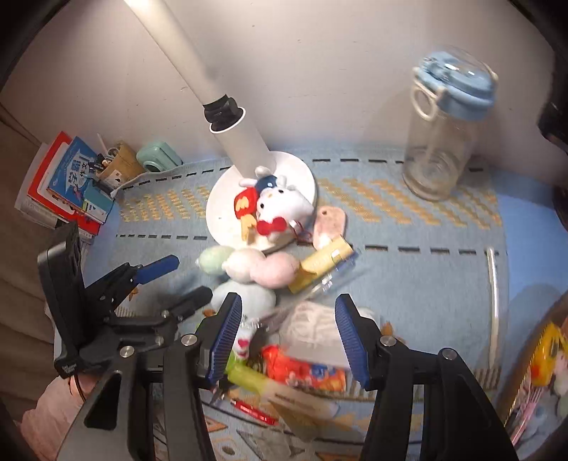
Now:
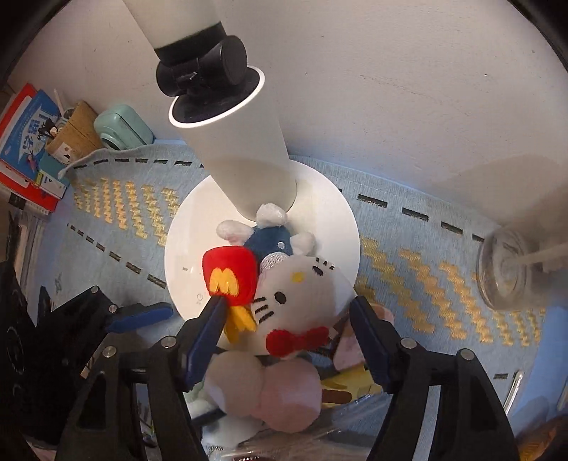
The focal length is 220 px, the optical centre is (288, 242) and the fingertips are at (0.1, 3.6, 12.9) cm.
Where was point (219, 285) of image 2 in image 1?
[240, 205]
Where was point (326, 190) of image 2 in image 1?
[291, 160]
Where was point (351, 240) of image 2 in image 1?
[310, 181]
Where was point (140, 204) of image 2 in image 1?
[182, 200]
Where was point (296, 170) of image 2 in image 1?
[273, 154]
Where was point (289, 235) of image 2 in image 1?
[274, 179]
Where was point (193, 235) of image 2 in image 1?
[223, 200]
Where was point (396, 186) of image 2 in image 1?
[333, 149]
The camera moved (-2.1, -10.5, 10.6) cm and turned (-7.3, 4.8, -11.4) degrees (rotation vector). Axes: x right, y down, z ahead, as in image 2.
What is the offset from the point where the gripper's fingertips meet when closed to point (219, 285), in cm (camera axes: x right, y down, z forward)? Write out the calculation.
Same point in image 1: (240, 205)
Lens distortion: small
With the camera's turn undone = (240, 205) rotated by (7.3, -4.8, 11.4) degrees = (230, 163)
Shift in y = 163 - 285 = -122 px
Pixels from centre = 163 - 242 = -79 px
Depth = (focal length · move down - pixels from centre · move ahead) / shift = (220 · (-10.5) - (-79) · 10.6) / (-122) = (-2310 - (-837.4)) / (-122) = -1472.6 / (-122) = 12.1 cm
Right of the camera ≈ -3.9 cm
Down from the camera ≈ 2.5 cm
Offset = (right, down, depth) - fingertips = (-3.9, 2.5, 12.1) - (0.1, 3.6, 12.9) = (-4.0, -1.1, -0.8) cm
If I closed now, would that point be between the fingertips? maybe
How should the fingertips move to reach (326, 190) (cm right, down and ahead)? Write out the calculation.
Same point in image 1: (291, 160)
Lens distortion: too large to triangulate
Depth ≈ 15.3 cm
Right of the camera ≈ 2.8 cm
Down from the camera ≈ -3.7 cm
Offset = (right, down, depth) - fingertips = (2.8, -3.7, 15.3) - (0.1, 3.6, 12.9) = (2.7, -7.3, 2.4) cm
If I closed now, would that point be between the fingertips? no
